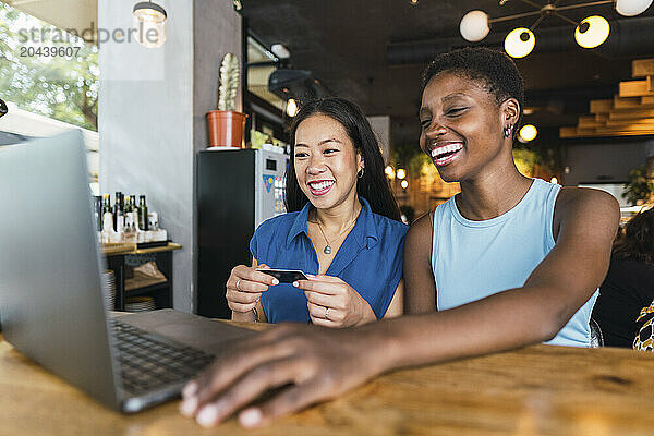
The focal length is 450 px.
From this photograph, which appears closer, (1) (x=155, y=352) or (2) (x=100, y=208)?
(1) (x=155, y=352)

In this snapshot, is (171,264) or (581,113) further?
(581,113)

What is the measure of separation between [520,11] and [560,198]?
205 inches

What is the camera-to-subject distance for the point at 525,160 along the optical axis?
11.3 m

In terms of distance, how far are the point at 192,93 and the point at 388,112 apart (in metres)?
7.18

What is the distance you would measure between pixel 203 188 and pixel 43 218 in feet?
10.6

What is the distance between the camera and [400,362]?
0.54m

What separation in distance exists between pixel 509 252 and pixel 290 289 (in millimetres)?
698

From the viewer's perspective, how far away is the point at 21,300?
648 mm

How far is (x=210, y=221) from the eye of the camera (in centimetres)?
369

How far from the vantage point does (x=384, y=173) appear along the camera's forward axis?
177 centimetres

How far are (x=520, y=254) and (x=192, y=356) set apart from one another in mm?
885

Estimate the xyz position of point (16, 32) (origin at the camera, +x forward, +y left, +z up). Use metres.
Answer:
(4.09, 2.82, 1.69)

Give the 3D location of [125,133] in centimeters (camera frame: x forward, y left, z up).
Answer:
(388, 174, 73)

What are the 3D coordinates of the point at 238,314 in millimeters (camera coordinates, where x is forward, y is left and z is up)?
(1407, 278, -302)

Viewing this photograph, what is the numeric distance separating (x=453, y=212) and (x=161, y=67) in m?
3.25

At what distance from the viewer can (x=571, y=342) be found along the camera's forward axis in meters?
1.11

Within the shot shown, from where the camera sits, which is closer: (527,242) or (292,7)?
(527,242)

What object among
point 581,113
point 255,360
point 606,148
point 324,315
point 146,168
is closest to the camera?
point 255,360

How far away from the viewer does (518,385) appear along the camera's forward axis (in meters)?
0.56

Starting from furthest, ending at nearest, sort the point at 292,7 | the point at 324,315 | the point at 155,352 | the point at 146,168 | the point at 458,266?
the point at 292,7 → the point at 146,168 → the point at 458,266 → the point at 324,315 → the point at 155,352

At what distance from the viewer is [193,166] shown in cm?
370

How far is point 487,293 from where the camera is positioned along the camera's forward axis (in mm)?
1194
